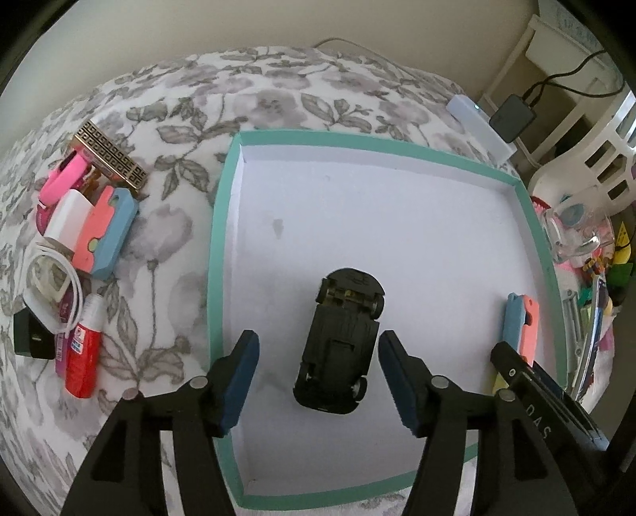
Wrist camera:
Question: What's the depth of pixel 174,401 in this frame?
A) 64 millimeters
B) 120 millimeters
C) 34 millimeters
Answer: A

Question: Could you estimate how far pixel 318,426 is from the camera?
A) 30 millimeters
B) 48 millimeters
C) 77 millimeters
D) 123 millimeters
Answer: D

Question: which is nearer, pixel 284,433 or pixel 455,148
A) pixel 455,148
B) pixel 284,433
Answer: B

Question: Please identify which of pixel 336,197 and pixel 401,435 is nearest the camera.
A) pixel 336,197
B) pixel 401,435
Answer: B

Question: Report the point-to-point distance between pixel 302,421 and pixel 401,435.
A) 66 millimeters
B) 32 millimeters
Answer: A

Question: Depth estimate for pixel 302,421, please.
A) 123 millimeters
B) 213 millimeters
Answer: A

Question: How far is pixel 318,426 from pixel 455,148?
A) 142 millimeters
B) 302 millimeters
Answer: B

